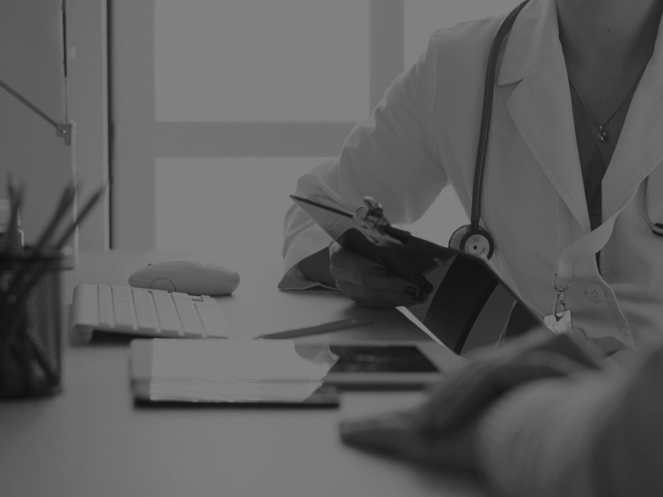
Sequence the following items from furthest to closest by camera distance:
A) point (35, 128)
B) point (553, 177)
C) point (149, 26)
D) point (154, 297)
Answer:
point (149, 26), point (35, 128), point (553, 177), point (154, 297)

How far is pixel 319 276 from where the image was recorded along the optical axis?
1.32 metres

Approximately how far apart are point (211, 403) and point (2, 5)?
4.08ft

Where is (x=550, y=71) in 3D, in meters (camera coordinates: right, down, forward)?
(0.31, -0.25, 1.45)

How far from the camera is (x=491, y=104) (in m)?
1.45

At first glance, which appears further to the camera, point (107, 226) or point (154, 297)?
point (107, 226)

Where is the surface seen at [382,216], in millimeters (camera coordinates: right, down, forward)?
(56, -34, 1112)

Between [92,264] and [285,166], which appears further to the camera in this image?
[285,166]

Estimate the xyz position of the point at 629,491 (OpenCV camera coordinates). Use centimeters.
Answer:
(13, 10, 43)

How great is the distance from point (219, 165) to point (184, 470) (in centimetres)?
294

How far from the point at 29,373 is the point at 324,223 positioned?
0.55 m

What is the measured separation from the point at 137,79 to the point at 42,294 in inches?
108

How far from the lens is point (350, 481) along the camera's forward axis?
22.0 inches

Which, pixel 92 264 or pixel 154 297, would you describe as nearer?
pixel 154 297

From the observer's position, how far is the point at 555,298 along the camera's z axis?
1.38 m

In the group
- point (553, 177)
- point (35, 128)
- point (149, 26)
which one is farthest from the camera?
point (149, 26)

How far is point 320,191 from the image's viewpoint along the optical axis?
1566mm

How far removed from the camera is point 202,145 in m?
3.42

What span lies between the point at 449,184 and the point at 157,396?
3.36 feet

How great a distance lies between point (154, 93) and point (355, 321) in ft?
7.91

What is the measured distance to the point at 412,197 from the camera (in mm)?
1602

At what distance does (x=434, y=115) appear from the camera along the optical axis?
1.53 m

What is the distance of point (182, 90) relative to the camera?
11.1 ft
